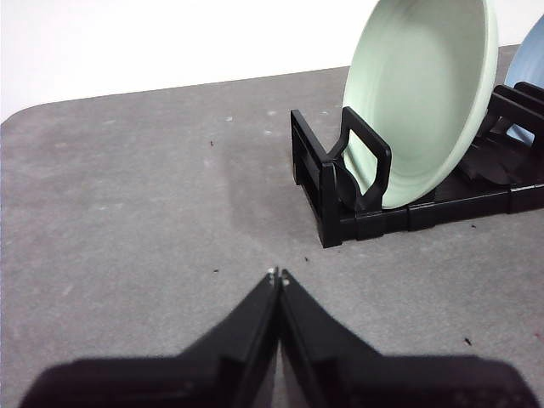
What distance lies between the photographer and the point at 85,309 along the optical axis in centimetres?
28.5

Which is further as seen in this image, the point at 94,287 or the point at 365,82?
the point at 365,82

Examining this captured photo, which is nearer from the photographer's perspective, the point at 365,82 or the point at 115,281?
the point at 115,281

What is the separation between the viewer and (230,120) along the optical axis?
570mm

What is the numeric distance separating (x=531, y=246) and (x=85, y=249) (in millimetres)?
370

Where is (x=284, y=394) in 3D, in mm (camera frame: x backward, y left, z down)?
(-222, -3, 109)

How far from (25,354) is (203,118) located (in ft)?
1.32

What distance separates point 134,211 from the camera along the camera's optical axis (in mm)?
388

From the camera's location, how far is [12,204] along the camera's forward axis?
1.369 ft

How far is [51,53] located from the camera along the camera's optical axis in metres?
0.67

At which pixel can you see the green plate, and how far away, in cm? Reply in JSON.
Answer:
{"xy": [425, 93], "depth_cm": 32.0}

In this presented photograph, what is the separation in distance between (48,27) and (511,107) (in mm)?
703

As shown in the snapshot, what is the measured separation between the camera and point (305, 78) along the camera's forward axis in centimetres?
70.8

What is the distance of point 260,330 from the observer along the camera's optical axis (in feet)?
0.29

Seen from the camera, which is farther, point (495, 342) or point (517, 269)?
point (517, 269)

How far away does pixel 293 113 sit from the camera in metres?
0.38

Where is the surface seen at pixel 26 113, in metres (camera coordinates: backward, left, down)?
(-0.666, 0.433, -0.157)
